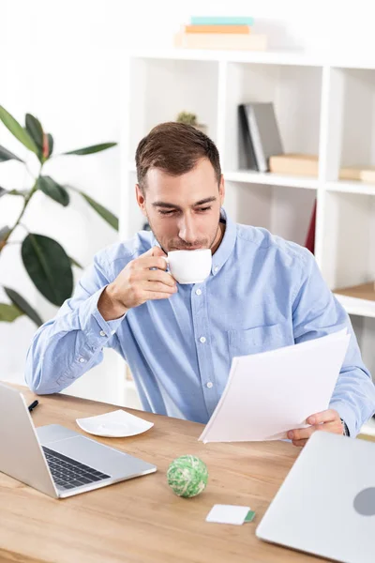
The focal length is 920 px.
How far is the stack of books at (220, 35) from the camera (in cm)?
313.5
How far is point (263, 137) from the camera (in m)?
3.225
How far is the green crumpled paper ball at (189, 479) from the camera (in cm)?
146.9
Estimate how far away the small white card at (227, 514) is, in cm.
141.6
